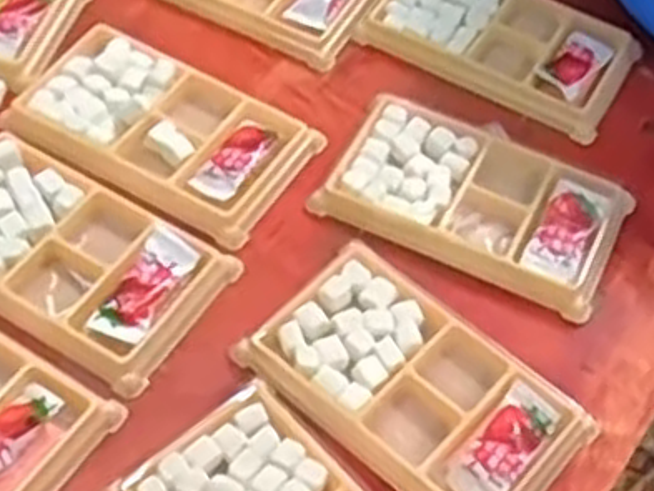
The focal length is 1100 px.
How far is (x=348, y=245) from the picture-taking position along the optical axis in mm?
502

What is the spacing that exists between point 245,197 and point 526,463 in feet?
0.587

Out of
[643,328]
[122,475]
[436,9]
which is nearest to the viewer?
[122,475]

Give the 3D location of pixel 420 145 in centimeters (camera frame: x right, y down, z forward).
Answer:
(4.5, -4.9, 53.6)

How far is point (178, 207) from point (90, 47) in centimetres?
11.1

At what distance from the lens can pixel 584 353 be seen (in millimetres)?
482

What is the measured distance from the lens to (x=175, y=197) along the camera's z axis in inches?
20.28

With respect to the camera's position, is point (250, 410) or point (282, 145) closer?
point (250, 410)

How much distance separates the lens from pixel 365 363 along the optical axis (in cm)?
46.6

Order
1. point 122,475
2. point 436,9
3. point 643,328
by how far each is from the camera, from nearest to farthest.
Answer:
point 122,475
point 643,328
point 436,9

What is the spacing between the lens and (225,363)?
47.7cm

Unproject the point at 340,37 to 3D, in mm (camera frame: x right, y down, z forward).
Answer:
(7, -109, 580)

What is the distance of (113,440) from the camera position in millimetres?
456

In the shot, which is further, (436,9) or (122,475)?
(436,9)

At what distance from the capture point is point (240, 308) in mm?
492

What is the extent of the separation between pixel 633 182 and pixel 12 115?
0.999 ft

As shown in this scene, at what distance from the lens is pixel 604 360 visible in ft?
1.577

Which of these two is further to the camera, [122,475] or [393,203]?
[393,203]

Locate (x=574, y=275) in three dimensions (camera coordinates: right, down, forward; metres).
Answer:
(0.112, 0.014, 0.494)

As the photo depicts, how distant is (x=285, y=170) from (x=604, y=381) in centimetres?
18.0

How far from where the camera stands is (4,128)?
1.774ft

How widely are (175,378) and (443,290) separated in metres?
0.124

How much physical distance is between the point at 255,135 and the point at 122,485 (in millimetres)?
184
